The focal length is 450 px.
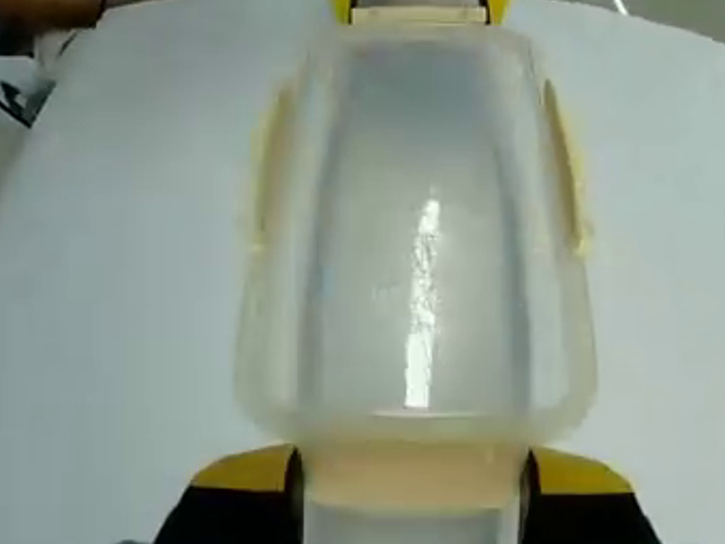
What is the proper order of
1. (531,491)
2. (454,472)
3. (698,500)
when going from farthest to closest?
1. (698,500)
2. (454,472)
3. (531,491)

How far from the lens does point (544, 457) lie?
0.322 ft

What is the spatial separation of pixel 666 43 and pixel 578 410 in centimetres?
34.9

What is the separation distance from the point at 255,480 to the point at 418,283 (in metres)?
0.121

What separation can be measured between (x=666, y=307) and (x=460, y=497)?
0.625 feet

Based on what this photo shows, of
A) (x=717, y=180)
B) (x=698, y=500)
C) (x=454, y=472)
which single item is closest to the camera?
(x=454, y=472)

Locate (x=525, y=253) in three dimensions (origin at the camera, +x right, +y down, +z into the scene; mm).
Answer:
(74, -8, 195)

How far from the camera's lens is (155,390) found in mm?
216

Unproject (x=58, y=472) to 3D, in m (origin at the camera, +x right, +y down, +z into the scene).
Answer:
(-0.176, 0.118, 0.197)

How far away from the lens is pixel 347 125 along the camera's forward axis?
22.4 centimetres

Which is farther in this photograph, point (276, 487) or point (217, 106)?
point (217, 106)

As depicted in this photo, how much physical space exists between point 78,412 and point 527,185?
27.3cm

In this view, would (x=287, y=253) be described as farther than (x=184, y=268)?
No

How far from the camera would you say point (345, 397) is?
18.5 cm

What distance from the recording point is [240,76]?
0.299 meters

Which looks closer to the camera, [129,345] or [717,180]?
[129,345]

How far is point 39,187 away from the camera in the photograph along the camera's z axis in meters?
0.271

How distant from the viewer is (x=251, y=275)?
238 mm

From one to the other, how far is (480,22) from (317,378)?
177mm

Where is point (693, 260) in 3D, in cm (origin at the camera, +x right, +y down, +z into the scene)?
(20.8, -0.3, 22.9)

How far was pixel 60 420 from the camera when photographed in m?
0.209

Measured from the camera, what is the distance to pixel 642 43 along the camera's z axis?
308mm

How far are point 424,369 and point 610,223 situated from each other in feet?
0.500
